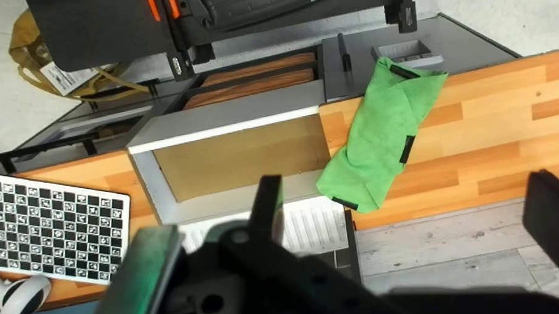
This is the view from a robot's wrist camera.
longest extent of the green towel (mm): 258
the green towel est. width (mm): 106
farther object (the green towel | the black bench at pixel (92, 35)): green towel
